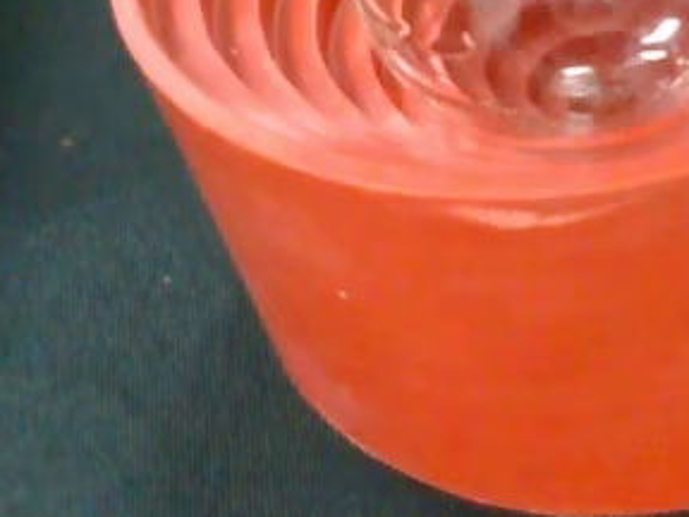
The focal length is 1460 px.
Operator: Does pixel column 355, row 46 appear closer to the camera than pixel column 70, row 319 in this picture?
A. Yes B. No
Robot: A
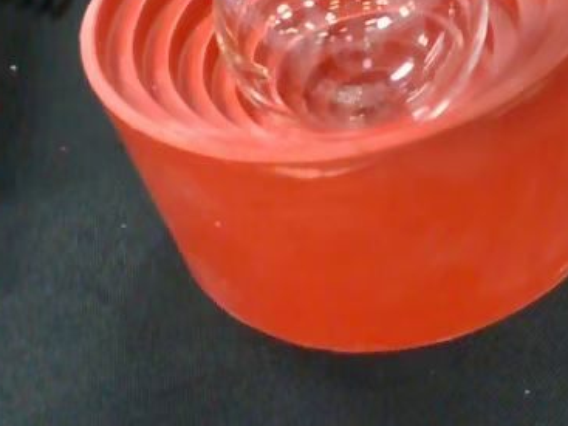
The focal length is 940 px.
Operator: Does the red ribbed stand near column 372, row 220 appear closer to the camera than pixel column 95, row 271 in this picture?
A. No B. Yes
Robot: B
